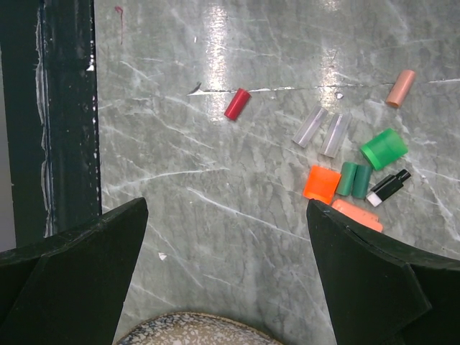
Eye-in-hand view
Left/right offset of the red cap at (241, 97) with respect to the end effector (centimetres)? right by 1.0 cm
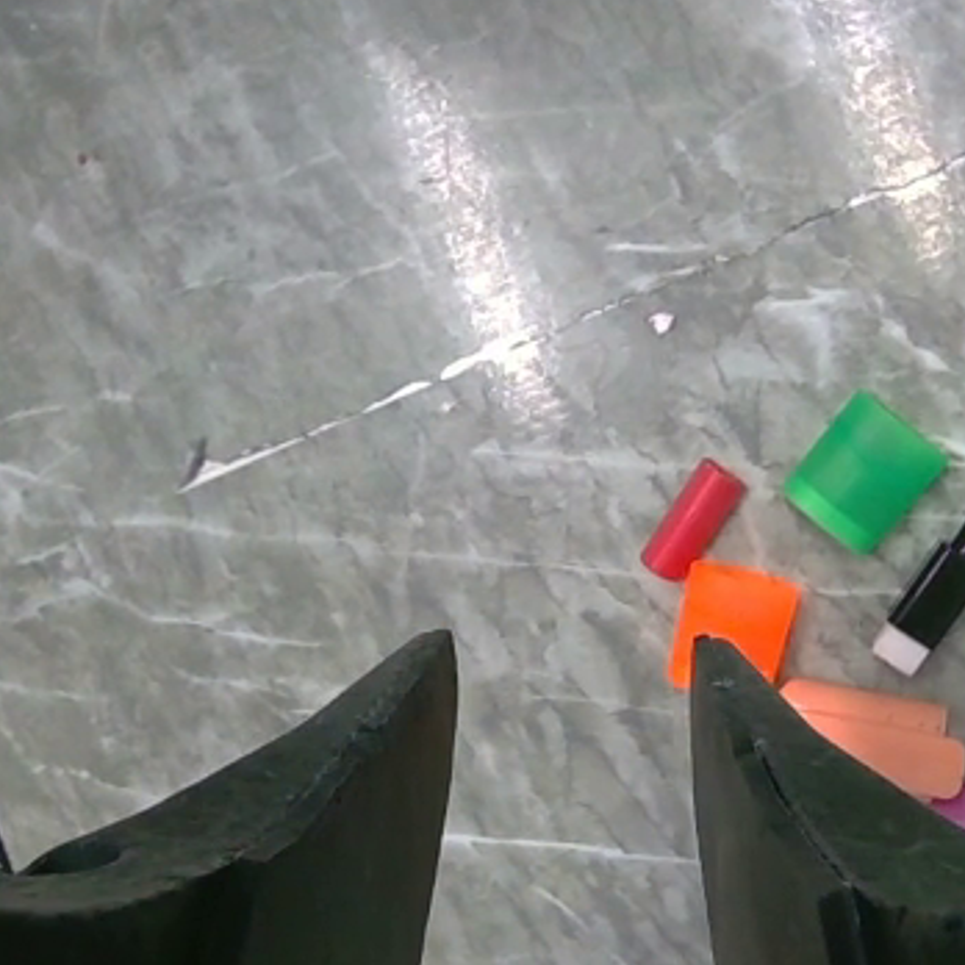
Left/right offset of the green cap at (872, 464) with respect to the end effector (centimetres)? right by 6.6 cm
